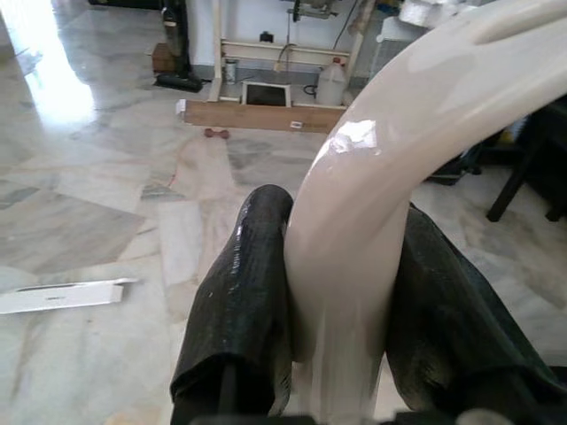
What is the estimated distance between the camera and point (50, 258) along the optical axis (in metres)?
0.956

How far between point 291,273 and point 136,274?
0.982 m

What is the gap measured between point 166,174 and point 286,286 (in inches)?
51.93

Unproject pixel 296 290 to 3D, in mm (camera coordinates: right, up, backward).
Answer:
(2, -15, -65)

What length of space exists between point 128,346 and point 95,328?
95mm

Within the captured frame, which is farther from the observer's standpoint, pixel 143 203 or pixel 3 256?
pixel 143 203

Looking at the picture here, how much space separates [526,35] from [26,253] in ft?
3.841

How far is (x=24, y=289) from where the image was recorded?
872 mm

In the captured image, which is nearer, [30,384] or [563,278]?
[30,384]

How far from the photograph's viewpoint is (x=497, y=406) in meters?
0.076

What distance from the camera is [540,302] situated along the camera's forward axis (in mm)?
1019

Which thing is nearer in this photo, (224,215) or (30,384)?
(30,384)

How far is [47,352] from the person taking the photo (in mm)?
774

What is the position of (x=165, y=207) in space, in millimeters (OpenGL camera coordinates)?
(-387, -5, -1163)

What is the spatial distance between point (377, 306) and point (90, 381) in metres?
0.868

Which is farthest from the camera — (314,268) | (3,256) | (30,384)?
(3,256)

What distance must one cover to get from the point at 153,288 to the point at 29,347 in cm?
27.9

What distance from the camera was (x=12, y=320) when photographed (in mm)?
820

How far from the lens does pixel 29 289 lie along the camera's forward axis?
34.18 inches

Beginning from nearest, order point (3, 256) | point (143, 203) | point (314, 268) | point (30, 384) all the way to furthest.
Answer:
1. point (314, 268)
2. point (30, 384)
3. point (3, 256)
4. point (143, 203)

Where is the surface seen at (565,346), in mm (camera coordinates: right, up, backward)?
(717, -359, -907)

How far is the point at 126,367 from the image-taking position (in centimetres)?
76.6

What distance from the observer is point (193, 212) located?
1159 mm
